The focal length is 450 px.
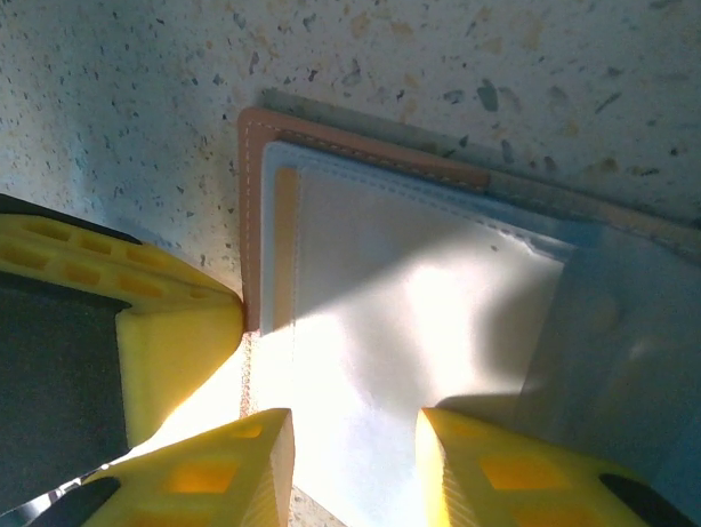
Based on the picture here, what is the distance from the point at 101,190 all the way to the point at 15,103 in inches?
2.53

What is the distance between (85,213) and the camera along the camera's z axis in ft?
0.578

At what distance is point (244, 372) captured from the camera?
0.140 meters

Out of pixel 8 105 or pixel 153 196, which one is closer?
pixel 153 196

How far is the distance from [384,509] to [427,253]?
0.237 feet

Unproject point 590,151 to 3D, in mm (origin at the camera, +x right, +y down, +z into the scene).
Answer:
(36, -17, 66)

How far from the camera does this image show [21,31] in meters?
0.159

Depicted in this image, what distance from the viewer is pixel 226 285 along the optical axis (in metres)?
0.134

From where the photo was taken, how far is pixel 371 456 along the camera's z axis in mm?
109

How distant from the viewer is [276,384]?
0.417 feet

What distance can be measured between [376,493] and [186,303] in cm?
6.7

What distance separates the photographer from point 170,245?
0.145m

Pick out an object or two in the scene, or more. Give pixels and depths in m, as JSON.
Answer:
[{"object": "card holder", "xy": [405, 294], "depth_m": 0.086}, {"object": "yellow-tan card", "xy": [284, 248], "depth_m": 0.104}]

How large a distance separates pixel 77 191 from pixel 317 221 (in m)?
0.129

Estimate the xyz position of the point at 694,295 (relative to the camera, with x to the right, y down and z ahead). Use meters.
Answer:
(0.049, 0.005, 0.063)

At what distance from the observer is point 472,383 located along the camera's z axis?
83 mm

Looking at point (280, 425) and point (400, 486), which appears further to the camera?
point (400, 486)

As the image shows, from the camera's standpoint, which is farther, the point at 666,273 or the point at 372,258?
the point at 372,258
